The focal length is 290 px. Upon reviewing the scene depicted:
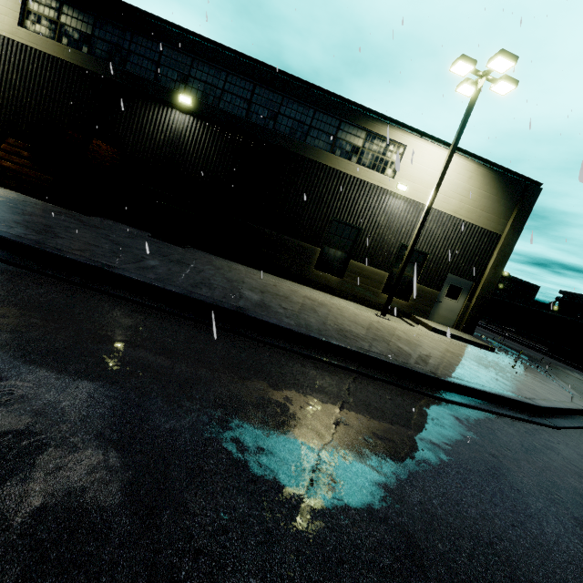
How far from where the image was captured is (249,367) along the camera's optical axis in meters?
3.88

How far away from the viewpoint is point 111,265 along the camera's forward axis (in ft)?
16.9

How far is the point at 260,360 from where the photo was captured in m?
4.23

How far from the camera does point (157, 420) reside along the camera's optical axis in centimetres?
240

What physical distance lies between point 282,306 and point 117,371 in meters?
4.33

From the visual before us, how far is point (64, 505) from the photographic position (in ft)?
5.18

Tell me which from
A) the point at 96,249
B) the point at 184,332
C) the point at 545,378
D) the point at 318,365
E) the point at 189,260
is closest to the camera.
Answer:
the point at 184,332

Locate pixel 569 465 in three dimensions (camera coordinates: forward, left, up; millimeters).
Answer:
(4637, -4427, -2760)

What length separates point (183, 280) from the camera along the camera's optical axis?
19.7ft

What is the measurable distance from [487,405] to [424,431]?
9.55 ft

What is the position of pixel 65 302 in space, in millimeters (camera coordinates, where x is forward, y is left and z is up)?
(3828, 2973, -150)

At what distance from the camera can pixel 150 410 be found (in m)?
2.49

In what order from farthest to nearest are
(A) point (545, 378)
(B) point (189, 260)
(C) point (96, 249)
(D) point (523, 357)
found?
(D) point (523, 357), (A) point (545, 378), (B) point (189, 260), (C) point (96, 249)

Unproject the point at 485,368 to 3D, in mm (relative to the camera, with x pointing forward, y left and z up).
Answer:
(8758, -5843, -2313)

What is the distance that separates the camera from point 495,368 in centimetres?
929

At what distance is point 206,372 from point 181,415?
85 centimetres

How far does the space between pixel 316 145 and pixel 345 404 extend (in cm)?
1193

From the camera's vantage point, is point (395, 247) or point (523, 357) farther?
point (523, 357)

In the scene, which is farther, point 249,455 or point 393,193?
point 393,193

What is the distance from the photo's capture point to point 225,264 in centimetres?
994

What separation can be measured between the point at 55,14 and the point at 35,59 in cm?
188

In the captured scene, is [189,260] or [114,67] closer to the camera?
[189,260]

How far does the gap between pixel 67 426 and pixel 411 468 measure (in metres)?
3.10
